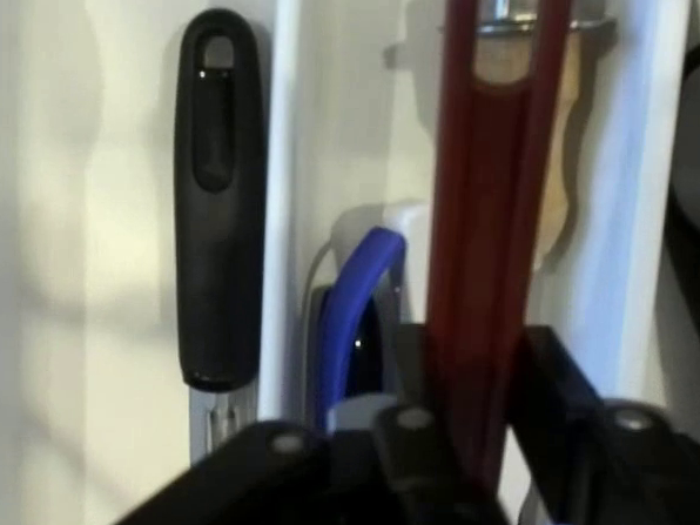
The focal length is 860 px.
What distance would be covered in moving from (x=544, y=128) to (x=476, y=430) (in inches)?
2.31

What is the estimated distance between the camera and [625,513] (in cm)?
10.9

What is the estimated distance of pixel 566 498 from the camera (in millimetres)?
138

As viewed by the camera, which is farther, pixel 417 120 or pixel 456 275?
pixel 417 120

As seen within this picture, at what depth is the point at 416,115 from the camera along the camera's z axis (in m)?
0.264

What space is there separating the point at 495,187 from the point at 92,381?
0.178 metres

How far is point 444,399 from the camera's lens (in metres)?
0.163

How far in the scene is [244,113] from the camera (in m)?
0.247

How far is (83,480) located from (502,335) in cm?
18.1

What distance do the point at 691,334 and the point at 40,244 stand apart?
20.4 centimetres

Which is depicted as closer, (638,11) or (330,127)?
(638,11)

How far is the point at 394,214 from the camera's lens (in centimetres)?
24.7

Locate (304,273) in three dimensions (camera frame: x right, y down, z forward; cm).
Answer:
(-1.4, 0.3, 25.4)

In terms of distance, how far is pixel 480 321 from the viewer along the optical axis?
0.515 feet

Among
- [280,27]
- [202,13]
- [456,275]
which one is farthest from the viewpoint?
[202,13]

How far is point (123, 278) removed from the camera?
0.895 feet

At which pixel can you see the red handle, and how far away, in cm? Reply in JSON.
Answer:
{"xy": [485, 240], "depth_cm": 15.1}

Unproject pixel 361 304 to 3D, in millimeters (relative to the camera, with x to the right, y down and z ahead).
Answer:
(3, 12, 245)
